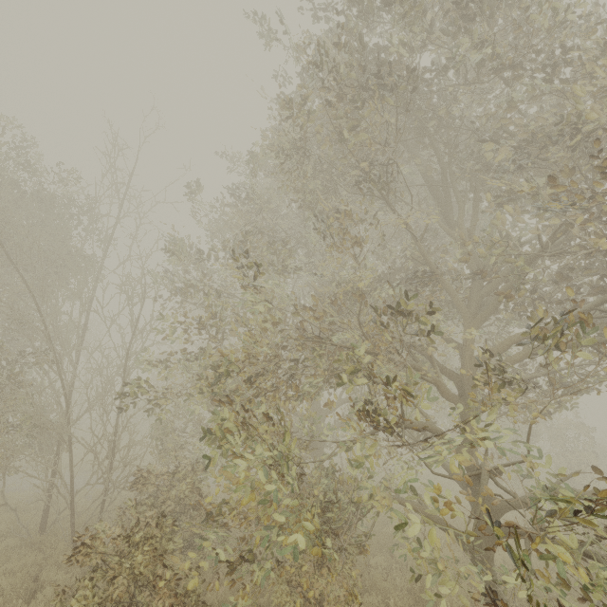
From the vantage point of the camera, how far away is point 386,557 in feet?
30.6

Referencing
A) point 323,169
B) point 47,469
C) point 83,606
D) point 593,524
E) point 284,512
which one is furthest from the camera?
point 47,469

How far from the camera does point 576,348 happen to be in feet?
11.1

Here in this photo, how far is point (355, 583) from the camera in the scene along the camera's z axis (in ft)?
19.4

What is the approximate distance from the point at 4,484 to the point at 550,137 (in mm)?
14300

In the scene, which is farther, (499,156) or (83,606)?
(499,156)

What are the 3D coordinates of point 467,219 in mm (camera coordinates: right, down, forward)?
(5530, -2837, 10258)

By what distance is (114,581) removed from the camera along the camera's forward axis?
195 inches

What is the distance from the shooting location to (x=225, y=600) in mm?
6895

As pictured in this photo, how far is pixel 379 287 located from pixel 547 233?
3534 mm

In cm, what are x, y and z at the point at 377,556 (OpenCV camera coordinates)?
(211, 716, 859)

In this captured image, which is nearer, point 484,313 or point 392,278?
point 484,313

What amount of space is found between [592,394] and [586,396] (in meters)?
1.42

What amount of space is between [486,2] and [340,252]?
443cm

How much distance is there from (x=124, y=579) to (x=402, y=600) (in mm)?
5971

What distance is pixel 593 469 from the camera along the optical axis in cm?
350

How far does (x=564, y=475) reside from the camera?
142 inches

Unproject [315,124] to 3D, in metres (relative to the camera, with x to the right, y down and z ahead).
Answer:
(0.33, -4.93, 8.38)

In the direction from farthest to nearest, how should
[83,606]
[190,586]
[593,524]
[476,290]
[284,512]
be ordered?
[476,290] → [83,606] → [190,586] → [284,512] → [593,524]

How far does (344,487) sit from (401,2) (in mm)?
9520

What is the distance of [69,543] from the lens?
8.50 meters

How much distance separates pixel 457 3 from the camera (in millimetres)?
4910

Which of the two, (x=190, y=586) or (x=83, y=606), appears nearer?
(x=190, y=586)
